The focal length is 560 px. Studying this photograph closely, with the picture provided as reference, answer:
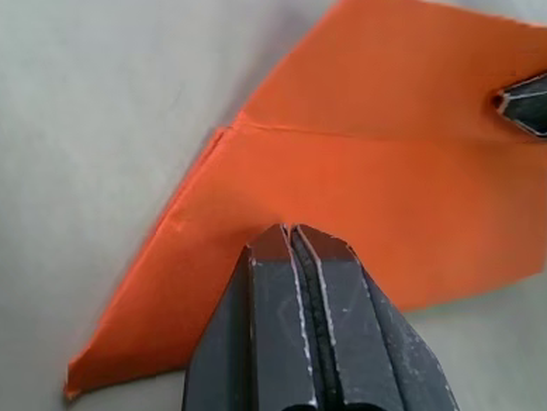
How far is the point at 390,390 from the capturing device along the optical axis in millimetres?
62

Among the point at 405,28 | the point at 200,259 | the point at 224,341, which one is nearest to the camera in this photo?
the point at 224,341

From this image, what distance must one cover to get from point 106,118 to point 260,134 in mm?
30

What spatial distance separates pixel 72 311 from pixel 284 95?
59mm

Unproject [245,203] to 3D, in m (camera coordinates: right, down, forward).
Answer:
(-0.005, 0.000, 0.100)

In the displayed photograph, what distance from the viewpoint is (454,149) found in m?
0.146

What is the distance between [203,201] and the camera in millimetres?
98

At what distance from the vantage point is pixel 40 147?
3.46 inches

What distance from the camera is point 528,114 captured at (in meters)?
0.146

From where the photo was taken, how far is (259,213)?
0.099 m

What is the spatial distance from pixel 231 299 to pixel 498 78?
9.9 cm

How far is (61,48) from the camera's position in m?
0.096

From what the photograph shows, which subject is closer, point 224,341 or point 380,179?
point 224,341

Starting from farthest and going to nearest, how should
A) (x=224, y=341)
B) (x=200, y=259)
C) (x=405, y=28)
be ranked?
(x=405, y=28) > (x=200, y=259) > (x=224, y=341)

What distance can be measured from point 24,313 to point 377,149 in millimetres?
84

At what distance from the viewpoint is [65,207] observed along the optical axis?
0.087m

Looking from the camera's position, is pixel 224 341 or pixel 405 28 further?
pixel 405 28

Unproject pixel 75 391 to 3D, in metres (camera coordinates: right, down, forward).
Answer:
(-0.029, 0.027, 0.080)

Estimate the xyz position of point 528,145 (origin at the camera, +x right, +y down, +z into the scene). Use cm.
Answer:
(7.1, -1.7, 15.9)

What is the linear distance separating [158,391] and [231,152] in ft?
0.147

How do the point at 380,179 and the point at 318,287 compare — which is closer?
the point at 318,287

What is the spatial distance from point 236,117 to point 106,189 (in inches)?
1.25

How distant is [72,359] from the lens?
0.081 metres
